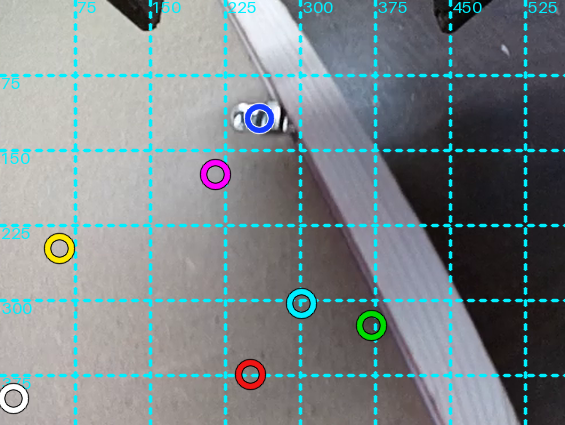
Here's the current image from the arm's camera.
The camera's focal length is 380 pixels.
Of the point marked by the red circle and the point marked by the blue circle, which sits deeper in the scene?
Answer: The point marked by the blue circle.
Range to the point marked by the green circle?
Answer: 9 centimeters.
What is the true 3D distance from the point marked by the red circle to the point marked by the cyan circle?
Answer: 2 centimeters.
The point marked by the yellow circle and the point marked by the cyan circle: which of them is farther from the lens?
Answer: The point marked by the yellow circle.
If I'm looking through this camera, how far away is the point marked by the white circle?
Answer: 11 centimeters.
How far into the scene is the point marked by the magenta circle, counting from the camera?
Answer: 11 centimeters.
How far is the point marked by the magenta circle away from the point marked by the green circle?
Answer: 6 centimeters.
